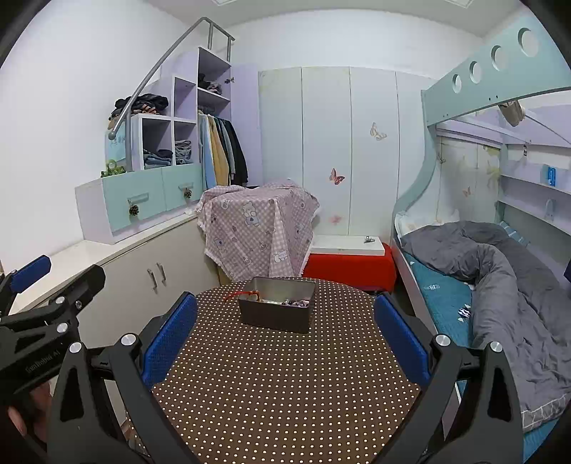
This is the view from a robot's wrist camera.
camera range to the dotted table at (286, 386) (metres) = 0.283
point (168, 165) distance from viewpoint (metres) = 1.061
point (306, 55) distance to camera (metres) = 1.410
